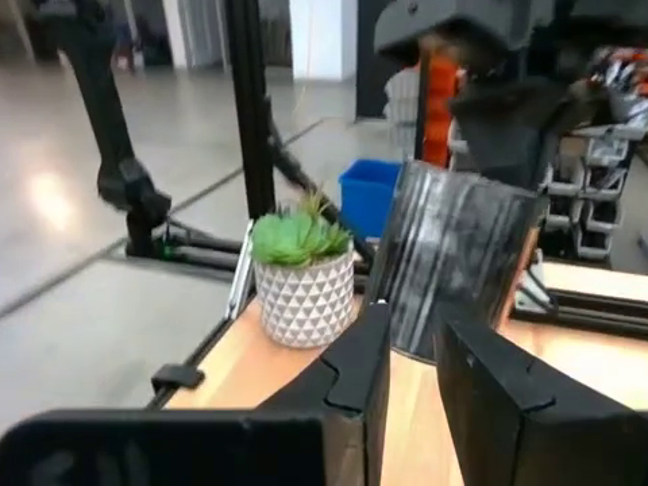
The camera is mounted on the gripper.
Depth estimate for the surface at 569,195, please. ~2.03 m
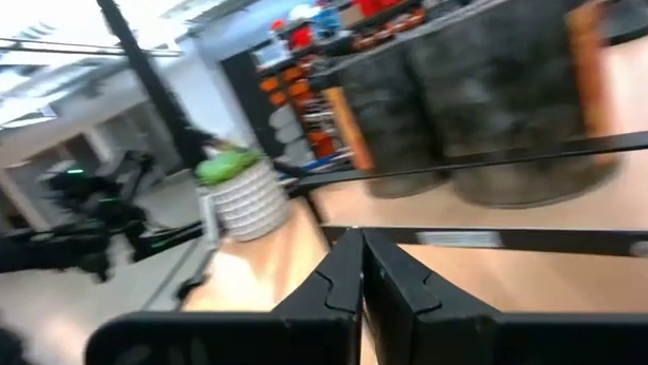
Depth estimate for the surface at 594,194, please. ~0.14 m
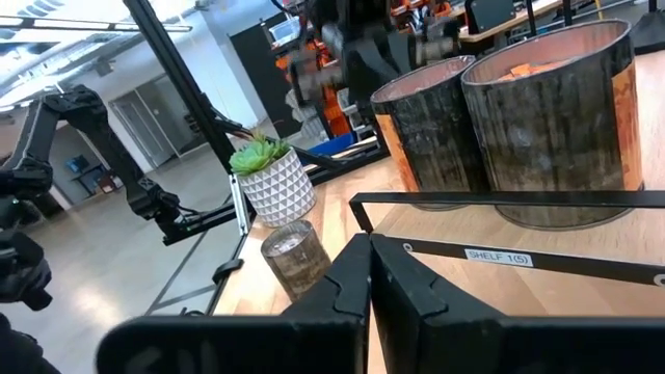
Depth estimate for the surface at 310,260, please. ~0.43 m
